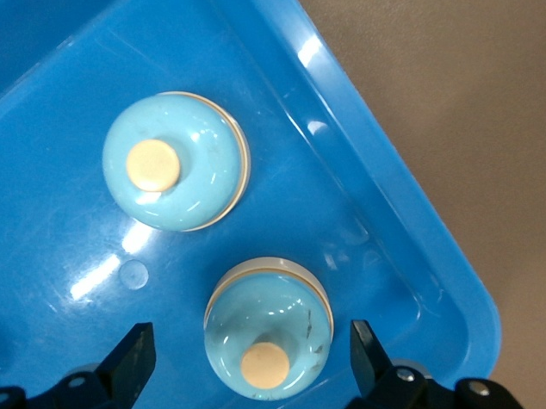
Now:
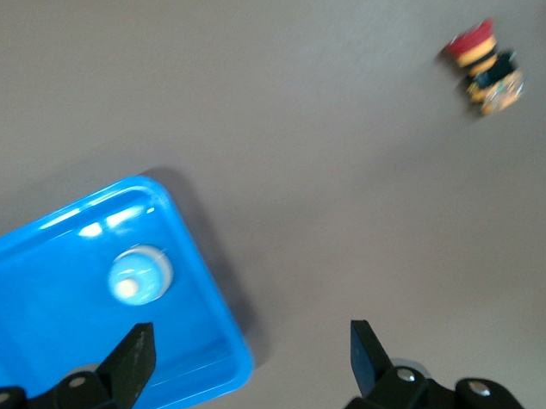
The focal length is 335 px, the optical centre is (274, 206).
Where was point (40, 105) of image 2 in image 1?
out of view
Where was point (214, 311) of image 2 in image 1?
[393, 196]
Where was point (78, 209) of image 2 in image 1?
out of view
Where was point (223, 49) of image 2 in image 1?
out of view
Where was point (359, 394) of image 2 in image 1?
on the gripper
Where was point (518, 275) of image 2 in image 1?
out of view
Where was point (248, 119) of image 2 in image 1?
out of view
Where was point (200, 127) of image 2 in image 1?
out of view
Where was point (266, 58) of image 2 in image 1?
out of view
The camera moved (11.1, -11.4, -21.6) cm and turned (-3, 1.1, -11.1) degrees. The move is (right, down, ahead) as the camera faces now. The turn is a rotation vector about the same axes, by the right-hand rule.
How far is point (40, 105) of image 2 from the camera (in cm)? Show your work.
Match in image 1: out of view, so can't triangulate
Depth ≈ 34.9 cm
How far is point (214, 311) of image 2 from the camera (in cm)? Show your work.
Match in image 1: (393, 196)
Lens distortion: small
With the camera's turn undone = (393, 196) rotated by (3, -1.1, 11.1) degrees = (387, 201)
Shift in x = 387 - 214 = 173 px
Pixels from centre = 387 - 274 = 113 px
Depth = (focal length · move right - pixels from centre · move ahead) / shift = (335 · 11.1 - 113 · (-21.6)) / 173 = (3718.5 - (-2440.8)) / 173 = 6159.3 / 173 = 35.6 cm
